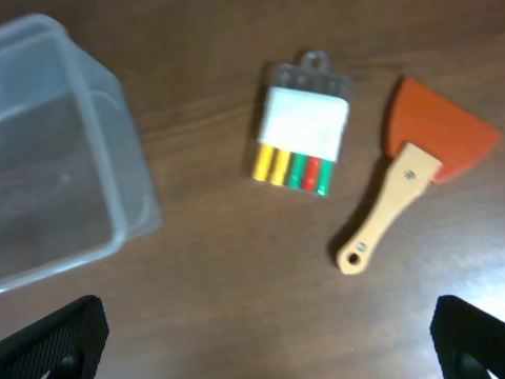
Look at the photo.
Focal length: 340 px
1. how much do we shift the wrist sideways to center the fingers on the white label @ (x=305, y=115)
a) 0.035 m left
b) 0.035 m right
b)
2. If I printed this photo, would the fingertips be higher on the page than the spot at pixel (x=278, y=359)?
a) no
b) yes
b)
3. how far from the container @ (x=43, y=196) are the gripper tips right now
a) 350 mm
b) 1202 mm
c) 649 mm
a)
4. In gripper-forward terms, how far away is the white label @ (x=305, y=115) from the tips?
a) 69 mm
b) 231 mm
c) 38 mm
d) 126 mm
b)
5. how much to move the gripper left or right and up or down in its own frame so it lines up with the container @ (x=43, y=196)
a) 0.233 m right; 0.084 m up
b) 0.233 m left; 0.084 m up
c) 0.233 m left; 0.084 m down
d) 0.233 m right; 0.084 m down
c)
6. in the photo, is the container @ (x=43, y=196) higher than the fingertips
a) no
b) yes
b)
